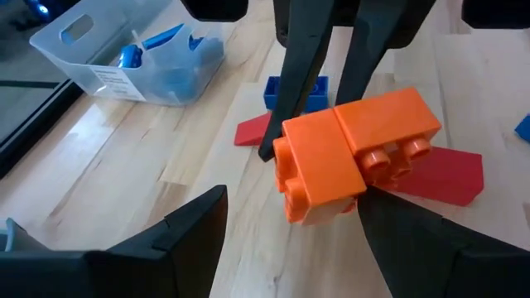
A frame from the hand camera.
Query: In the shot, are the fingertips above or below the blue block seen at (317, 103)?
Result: In the shot, the fingertips are below the blue block seen at (317, 103).
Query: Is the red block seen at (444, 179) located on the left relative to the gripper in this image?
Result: no
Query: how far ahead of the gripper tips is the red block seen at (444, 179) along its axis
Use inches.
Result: About 2.9 in, forward only.
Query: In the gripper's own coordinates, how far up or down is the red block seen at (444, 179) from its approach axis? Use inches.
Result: The up/down move of the end effector in its own frame that lines it up with the red block seen at (444, 179) is 1.0 in down.
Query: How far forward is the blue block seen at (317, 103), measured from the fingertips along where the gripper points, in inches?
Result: The blue block seen at (317, 103) is 6.9 in ahead.
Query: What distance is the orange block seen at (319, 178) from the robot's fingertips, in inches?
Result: About 1.0 in from the orange block seen at (319, 178).
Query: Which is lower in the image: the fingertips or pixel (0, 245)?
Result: Pixel (0, 245) is lower in the image.
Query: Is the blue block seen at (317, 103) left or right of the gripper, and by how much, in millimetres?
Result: It's 40 mm to the right.
